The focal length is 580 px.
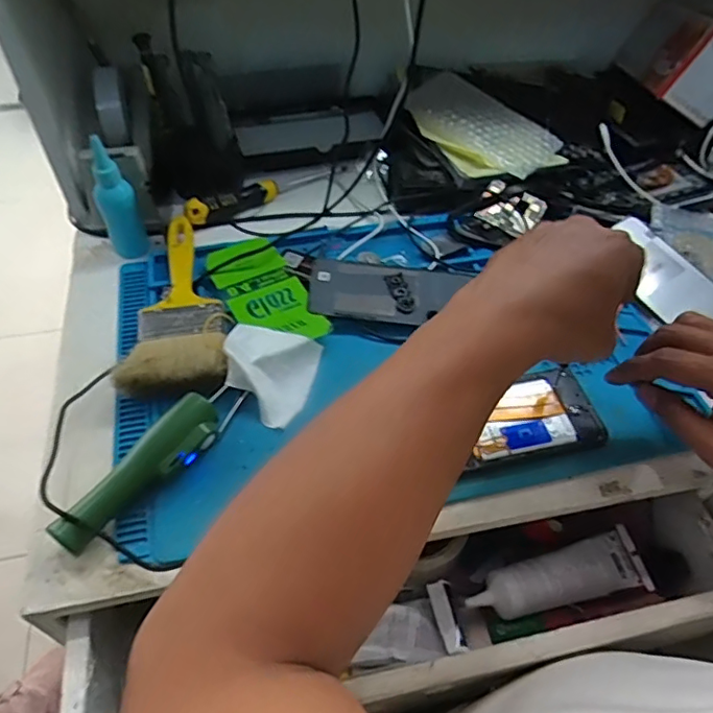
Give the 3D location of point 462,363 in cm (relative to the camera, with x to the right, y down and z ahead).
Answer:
(5.6, 0.4, 30.7)

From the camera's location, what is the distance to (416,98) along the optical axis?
675 millimetres

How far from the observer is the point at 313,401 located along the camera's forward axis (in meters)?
0.489

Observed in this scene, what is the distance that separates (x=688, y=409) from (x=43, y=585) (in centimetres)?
45.4

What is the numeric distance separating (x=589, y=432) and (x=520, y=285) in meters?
0.199

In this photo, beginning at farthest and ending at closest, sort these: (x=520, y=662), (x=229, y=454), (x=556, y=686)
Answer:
(x=229, y=454) > (x=520, y=662) > (x=556, y=686)

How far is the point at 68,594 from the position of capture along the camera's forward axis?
0.385m

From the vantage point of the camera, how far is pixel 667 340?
0.413 metres

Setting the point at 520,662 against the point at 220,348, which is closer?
the point at 520,662

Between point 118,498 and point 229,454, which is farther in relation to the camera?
point 229,454

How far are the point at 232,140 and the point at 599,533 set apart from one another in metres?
0.559

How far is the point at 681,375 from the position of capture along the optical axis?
39.8 centimetres

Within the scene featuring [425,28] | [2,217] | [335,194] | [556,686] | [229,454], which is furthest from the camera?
[2,217]

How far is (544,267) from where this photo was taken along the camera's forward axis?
329 millimetres

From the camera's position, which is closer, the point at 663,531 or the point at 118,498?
the point at 118,498

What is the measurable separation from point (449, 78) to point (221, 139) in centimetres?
28.1

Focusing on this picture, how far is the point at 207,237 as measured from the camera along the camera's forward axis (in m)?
0.604

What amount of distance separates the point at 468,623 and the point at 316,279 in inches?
13.09

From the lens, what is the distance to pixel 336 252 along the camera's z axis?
23.65 inches

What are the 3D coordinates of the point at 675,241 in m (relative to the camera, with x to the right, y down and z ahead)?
(0.326, -0.117, 0.593)

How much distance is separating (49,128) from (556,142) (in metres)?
0.531

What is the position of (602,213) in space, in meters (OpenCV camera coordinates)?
(0.262, -0.152, 0.618)

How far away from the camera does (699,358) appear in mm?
394
